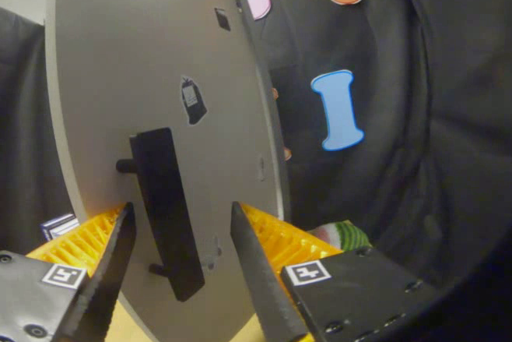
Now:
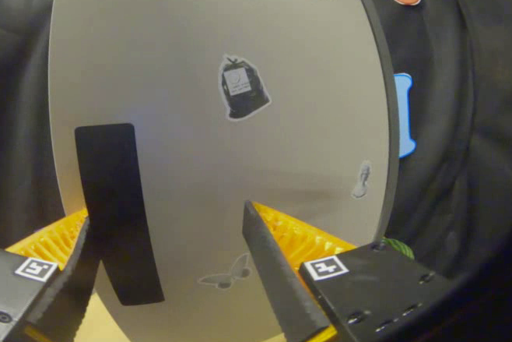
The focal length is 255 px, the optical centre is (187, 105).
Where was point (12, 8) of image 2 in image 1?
[2, 42]
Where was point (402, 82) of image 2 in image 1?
[341, 79]
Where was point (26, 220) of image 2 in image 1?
[34, 219]
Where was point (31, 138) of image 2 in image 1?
[31, 151]
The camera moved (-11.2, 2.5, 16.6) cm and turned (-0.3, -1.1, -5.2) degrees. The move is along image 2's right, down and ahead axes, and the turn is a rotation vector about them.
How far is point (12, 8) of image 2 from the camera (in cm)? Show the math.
In image 1: (2, 42)
Lens distortion: too large to triangulate
Estimated depth ≈ 73.4 cm
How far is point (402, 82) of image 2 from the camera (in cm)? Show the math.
In image 1: (341, 79)
Lens distortion: too large to triangulate
Estimated depth ≈ 61.7 cm
